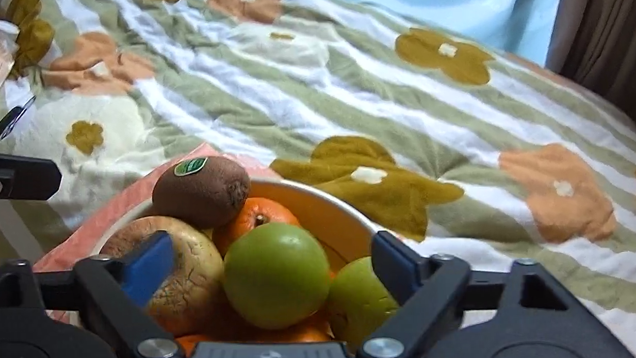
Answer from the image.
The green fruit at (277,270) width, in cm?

The green fruit at (277,270): about 5.2 cm.

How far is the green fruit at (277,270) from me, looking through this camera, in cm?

Maybe 16.8 cm.

